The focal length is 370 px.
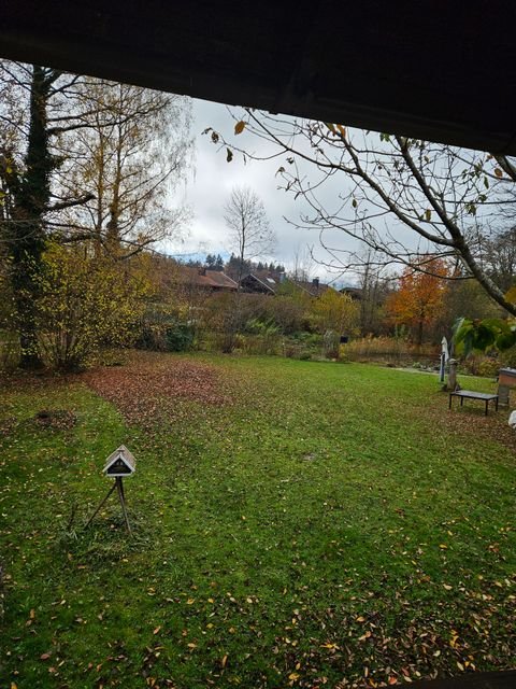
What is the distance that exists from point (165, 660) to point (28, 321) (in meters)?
7.70

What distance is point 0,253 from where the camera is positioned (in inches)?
278

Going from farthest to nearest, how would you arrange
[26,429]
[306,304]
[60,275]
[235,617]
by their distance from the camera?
[306,304], [60,275], [26,429], [235,617]

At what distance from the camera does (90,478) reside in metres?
4.13

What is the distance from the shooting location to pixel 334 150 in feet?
6.75

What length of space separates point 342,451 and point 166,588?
336 cm

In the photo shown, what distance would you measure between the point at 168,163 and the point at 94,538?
41.1 feet

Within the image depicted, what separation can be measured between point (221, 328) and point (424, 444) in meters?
11.0

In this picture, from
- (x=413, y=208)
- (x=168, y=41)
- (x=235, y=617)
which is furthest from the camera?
(x=235, y=617)

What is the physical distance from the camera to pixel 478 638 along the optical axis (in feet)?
7.73

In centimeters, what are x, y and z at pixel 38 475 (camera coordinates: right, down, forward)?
(-247, 147, 411)

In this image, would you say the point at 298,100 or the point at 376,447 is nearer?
the point at 298,100

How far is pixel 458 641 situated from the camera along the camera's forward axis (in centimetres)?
232

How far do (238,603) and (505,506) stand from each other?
3332 millimetres

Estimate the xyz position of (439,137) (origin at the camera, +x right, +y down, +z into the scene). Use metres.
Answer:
(0.47, -0.54, 0.95)

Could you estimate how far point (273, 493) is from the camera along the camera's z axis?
4.05m

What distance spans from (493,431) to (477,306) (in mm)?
11655

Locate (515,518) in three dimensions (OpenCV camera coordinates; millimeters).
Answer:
(2724, 1837, 3863)

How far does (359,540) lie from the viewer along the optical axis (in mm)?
3285

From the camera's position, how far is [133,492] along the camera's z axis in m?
3.87

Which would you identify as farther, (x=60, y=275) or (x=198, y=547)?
(x=60, y=275)

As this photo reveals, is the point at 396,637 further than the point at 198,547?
No

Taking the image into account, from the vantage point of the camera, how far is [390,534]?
340 cm
